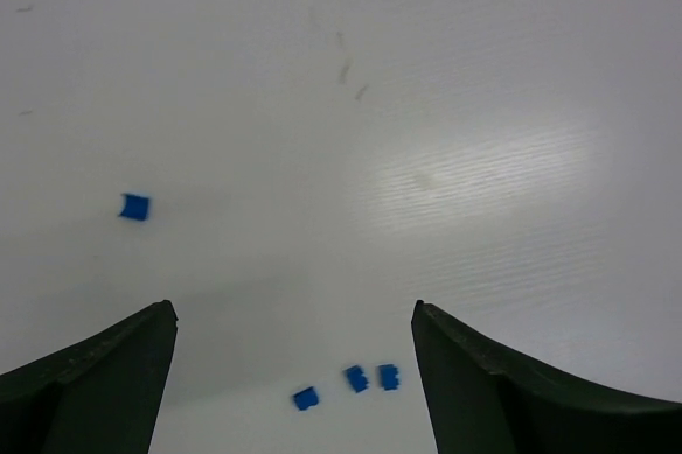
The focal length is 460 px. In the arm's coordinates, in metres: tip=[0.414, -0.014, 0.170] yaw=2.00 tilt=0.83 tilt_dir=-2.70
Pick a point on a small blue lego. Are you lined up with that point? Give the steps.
Small blue lego: pixel (356, 377)
Spot straight below the gripper: (303, 274)
Offset right in the image: about 0.035 m
Offset up in the image: about -0.070 m
Image right, in the arm's axes = (cos(yaw), sin(yaw)) = (cos(2.00), sin(2.00)) = (-0.416, 0.909)
Image up, in the arm's axes = (-sin(yaw), cos(yaw)) = (-0.909, -0.416)
Move = offset right * image right + offset up * image up = 0.035 * (-0.416, 0.909) + (-0.070) * (-0.909, -0.416) = (0.049, 0.061) m
New position = tip + move = (0.414, -0.014) + (0.049, 0.061) = (0.463, 0.047) m
Distance to move = sqrt(0.049^2 + 0.061^2) = 0.078 m
Lined up (within 0.02 m)? 0.078 >= 0.02, so no
